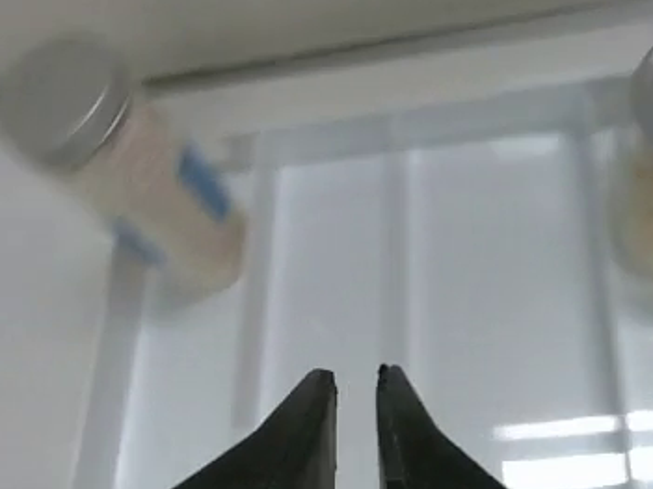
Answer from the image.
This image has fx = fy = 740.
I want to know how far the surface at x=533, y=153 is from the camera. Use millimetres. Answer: 399
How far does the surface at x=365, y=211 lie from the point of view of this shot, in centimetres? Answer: 41.6
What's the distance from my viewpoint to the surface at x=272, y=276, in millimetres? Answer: 414
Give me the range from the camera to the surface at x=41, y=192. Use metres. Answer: 0.504
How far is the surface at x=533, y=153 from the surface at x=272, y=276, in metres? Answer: 0.159
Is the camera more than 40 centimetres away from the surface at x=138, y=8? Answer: Yes
